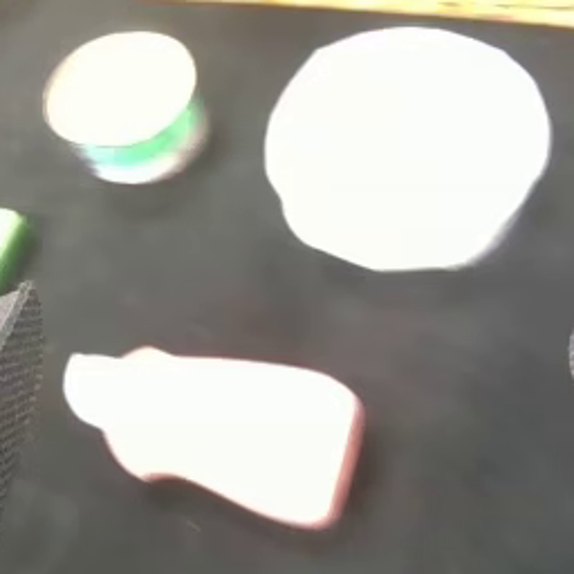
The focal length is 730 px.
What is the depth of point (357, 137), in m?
0.303
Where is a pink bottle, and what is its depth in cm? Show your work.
Location: (236, 424)
Edges: (193, 480), (225, 358)
Span in pixels = √((225 - 193)² + (480 - 358)²) = 126 px
Physical span ≈ 4.9 cm
Distance = focal length × physical span / span in pixels = 730 × 4.9 / 126 = 28.4 cm
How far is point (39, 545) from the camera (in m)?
0.302
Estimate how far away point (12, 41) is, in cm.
42.6
